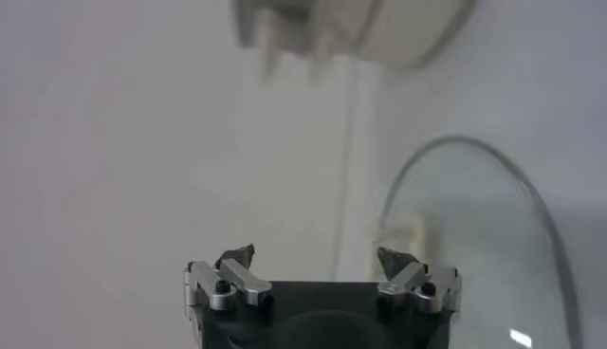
[request] what depth is the surface at (x=197, y=252) at
A: 17.2 inches
B: 8.1 inches
C: 11.8 inches
D: 25.0 inches
[reply] D: 25.0 inches
[request] What's the distance from my viewpoint to the surface at (x=531, y=80)?
A: 4.5 inches
B: 8.7 inches
C: 2.3 inches
[reply] B: 8.7 inches
[request] Please report the distance between the lens and the surface at (x=414, y=35).
A: 17.7 inches
B: 12.6 inches
[reply] B: 12.6 inches
[request] From this vantage point, how far off is the surface at (x=131, y=148)?
A: 7.0 inches
B: 24.7 inches
C: 46.2 inches
D: 13.2 inches
[reply] B: 24.7 inches
[request] Q: distance between the surface at (x=414, y=35) and the surface at (x=317, y=211)?
A: 16.8 inches
B: 10.8 inches
C: 7.0 inches
D: 4.5 inches
[reply] A: 16.8 inches
[request] what is distance of the surface at (x=98, y=332) to the camera
A: 11.0 inches
B: 23.7 inches
[reply] B: 23.7 inches
[request] depth from camera for the surface at (x=303, y=149)
A: 3.9 inches
B: 14.1 inches
C: 7.4 inches
D: 26.6 inches
[reply] D: 26.6 inches
[request] please estimate depth for the surface at (x=317, y=211)
A: 179.3 inches
B: 50.1 inches
C: 94.8 inches
D: 26.5 inches
[reply] D: 26.5 inches
